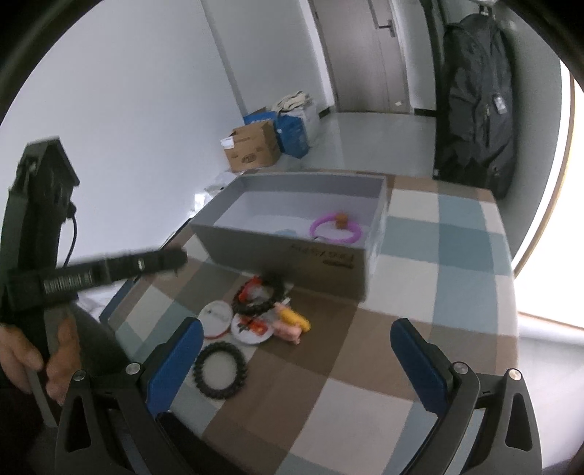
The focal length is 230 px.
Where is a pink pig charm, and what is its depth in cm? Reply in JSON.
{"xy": [287, 332], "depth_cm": 15.9}
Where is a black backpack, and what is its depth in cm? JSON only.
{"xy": [475, 151], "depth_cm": 29.9}
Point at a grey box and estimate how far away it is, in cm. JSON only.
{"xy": [276, 223], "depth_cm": 27.7}
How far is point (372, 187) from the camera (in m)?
0.20
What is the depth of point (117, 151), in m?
0.67
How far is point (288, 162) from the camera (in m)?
1.19
